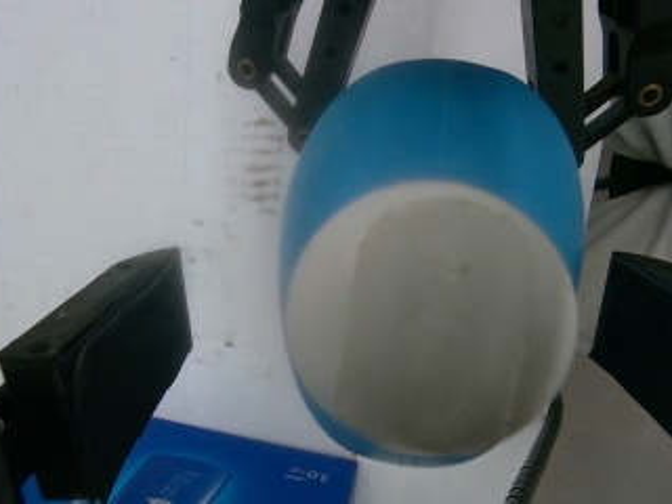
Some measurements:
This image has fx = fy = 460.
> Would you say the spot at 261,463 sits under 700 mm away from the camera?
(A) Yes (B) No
A
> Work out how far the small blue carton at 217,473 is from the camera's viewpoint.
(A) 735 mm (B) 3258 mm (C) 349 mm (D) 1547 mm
C
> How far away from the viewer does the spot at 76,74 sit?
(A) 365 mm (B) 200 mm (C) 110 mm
A
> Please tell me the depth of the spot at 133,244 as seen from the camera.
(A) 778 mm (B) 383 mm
B
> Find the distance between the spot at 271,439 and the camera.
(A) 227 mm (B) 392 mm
B
